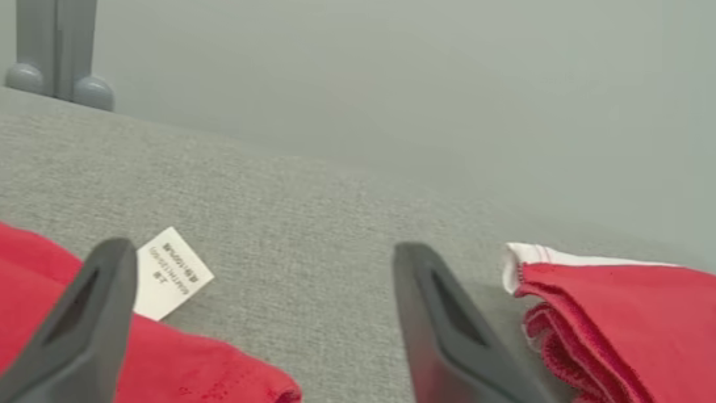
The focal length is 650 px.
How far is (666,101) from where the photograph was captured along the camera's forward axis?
710 mm

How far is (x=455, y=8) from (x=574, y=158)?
0.222 meters

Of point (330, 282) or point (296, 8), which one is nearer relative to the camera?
point (330, 282)

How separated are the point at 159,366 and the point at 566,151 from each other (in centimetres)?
62.1

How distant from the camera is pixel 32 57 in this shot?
2.010 feet

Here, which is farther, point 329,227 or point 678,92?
point 678,92

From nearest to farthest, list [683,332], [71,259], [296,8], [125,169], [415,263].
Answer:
[415,263] → [71,259] → [683,332] → [125,169] → [296,8]

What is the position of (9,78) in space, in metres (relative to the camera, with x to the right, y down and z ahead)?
(-0.354, -0.127, 0.615)

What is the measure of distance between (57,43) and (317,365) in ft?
1.686

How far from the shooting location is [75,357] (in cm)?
7.6

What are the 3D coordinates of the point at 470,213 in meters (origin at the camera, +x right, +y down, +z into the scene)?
(0.062, 0.007, 0.385)

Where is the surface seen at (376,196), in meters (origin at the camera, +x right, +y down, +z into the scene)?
(0.009, -0.003, 0.366)

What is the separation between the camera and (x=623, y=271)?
301mm

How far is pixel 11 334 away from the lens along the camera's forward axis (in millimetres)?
168

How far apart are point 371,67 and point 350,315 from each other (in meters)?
0.425

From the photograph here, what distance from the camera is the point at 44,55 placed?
0.613 metres

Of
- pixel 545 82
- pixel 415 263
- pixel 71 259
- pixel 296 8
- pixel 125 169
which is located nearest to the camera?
pixel 415 263

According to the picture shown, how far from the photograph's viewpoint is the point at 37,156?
29.0 centimetres

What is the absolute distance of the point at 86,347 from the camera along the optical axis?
7.8 centimetres

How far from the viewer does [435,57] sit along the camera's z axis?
2.158 ft

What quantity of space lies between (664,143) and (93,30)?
1.961 ft

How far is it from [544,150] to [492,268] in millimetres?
421
